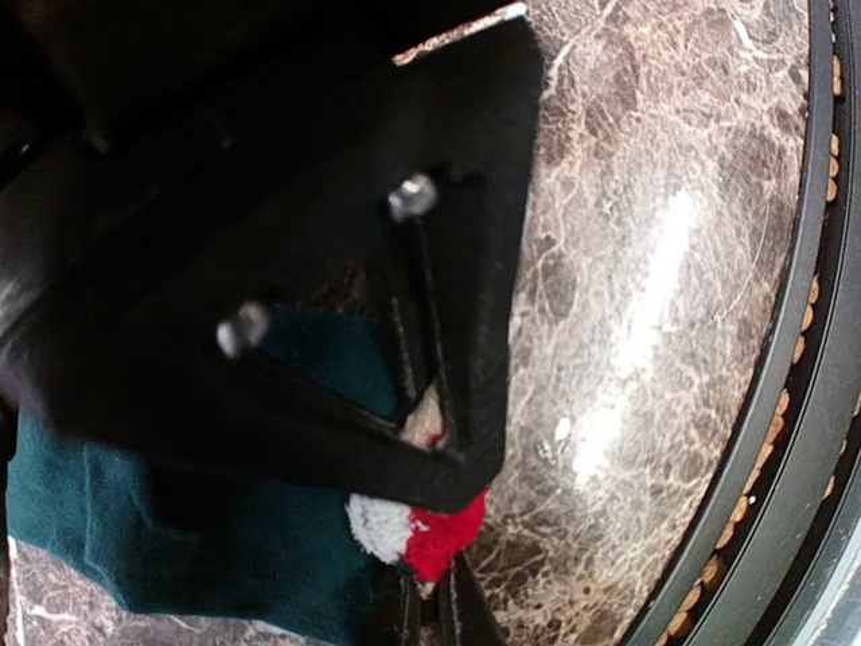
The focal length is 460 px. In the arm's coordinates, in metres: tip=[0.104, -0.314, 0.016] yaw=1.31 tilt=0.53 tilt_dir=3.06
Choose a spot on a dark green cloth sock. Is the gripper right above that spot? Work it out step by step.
Dark green cloth sock: pixel (283, 561)
Where the gripper would land: (434, 548)
Error right in the image ≈ -0.035 m
Error up in the image ≈ -0.003 m
Image right, in the arm's axes = (cos(yaw), sin(yaw)) = (cos(1.31), sin(1.31)) = (0.258, 0.966)
Image up, in the arm's axes = (-sin(yaw), cos(yaw)) = (-0.966, 0.258)
Move = error right × image right + error up × image up = -0.035 × (0.258, 0.966) + (-0.003) × (-0.966, 0.258) = (-0.006, -0.035) m
Target = tip + move = (0.104, -0.314) + (-0.006, -0.035) = (0.098, -0.349) m
Length of the move = √((-0.006)² + (-0.035)²) = 0.036 m
Lined up (within 0.02 m)? 0.036 ≥ 0.02, so no
